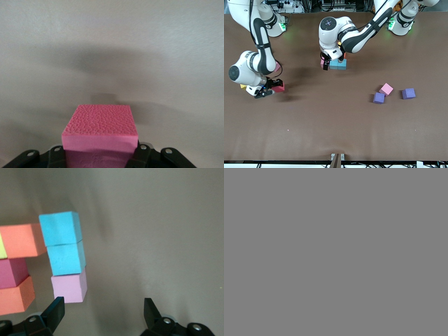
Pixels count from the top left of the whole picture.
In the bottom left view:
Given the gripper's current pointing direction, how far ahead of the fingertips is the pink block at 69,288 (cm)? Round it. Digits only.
11
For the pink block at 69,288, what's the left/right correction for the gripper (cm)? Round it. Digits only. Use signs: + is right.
-8
